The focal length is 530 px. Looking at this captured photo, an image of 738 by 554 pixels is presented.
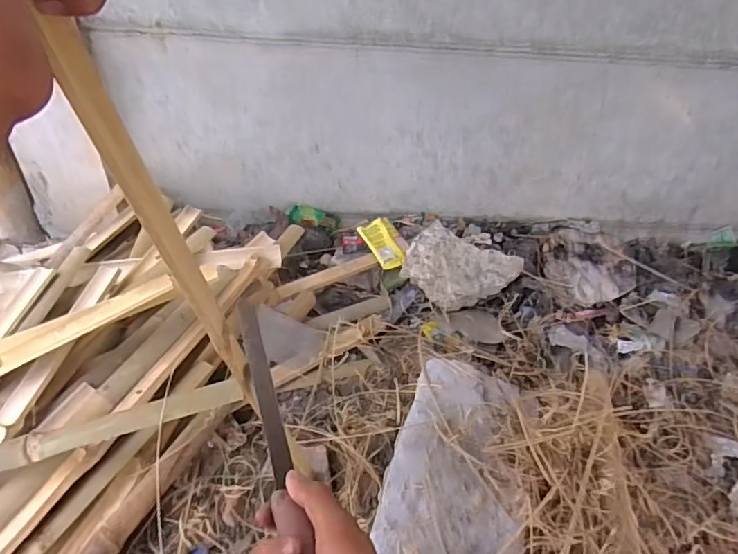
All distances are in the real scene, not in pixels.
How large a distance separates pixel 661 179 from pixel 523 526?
85.9cm

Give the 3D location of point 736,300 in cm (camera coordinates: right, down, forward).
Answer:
(75.6, 4.9, 109.9)

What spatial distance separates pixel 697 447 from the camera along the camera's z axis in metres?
0.89

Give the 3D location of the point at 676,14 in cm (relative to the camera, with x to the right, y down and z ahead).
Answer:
(54.6, -46.6, 95.1)

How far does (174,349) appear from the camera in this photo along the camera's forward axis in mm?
823

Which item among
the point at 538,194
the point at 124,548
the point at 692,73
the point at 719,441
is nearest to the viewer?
the point at 124,548

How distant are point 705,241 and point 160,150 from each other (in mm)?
1261

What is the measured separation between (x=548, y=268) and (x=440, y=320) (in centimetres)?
27.3

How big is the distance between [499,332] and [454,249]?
193 mm

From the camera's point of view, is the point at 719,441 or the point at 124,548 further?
the point at 719,441

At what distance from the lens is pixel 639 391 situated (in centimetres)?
97.5

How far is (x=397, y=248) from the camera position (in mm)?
1150

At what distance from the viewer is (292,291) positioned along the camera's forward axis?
3.288ft

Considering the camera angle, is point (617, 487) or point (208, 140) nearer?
point (617, 487)

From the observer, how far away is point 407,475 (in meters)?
0.76

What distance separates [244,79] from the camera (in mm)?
1030

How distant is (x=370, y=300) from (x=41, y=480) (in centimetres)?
63.5

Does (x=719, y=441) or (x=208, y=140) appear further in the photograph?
(x=208, y=140)

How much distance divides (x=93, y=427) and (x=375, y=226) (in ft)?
2.22

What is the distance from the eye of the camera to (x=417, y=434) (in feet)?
2.60

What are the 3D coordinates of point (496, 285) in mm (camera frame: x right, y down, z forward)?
(255, 17, 1066)

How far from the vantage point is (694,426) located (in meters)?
0.91

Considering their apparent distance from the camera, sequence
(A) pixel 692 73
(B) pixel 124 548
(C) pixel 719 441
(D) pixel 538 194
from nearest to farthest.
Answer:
(B) pixel 124 548
(C) pixel 719 441
(A) pixel 692 73
(D) pixel 538 194
